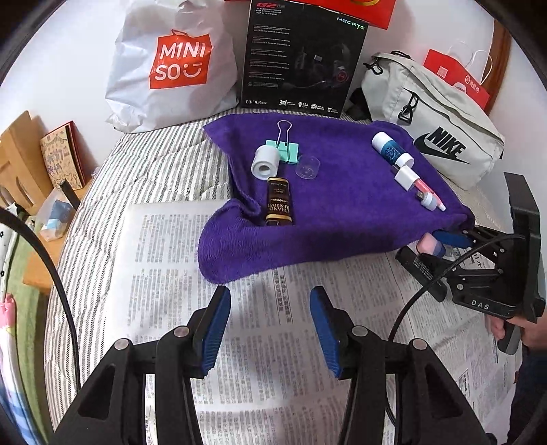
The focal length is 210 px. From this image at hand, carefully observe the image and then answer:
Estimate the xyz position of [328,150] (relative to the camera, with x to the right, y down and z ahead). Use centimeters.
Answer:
(8.5, -12.9, 28.4)

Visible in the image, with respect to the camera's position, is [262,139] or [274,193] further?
[262,139]

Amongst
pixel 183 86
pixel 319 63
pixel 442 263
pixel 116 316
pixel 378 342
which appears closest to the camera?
pixel 378 342

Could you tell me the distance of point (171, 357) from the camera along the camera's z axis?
0.060m

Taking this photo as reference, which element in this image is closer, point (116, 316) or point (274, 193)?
point (116, 316)

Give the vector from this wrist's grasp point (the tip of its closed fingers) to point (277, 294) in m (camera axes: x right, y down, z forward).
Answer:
(0.006, 0.011, 0.034)

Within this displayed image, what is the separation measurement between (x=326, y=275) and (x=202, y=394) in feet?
0.462

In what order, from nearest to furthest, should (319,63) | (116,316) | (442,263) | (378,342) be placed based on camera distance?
1. (378,342)
2. (116,316)
3. (442,263)
4. (319,63)

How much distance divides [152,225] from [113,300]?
8.1 centimetres

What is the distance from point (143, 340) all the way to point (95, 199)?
0.195m

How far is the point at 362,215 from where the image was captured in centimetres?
21.7

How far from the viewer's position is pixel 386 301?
0.168 meters

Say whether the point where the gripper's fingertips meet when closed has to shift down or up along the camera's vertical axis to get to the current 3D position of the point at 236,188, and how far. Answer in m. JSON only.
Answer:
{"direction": "up", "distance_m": 0.079}

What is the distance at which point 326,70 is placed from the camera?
0.942ft

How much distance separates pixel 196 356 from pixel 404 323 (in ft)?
0.589

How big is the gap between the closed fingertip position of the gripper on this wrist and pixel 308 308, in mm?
48

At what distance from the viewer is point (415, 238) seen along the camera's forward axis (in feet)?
0.660

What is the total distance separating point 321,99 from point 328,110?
0.029 metres

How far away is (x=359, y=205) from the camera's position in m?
0.225

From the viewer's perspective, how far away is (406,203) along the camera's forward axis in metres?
0.242

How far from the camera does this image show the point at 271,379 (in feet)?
0.407

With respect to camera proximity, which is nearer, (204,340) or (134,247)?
(204,340)

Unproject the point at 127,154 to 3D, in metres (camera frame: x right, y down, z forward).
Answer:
(-0.221, -0.128, 0.250)

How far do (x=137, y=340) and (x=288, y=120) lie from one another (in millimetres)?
317

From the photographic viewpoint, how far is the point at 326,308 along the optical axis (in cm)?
9.3

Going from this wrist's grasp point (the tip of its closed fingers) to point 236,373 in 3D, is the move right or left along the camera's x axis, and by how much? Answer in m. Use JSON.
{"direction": "left", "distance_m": 0.024}

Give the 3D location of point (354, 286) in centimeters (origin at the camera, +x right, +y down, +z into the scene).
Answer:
(7.5, 4.4, 17.4)
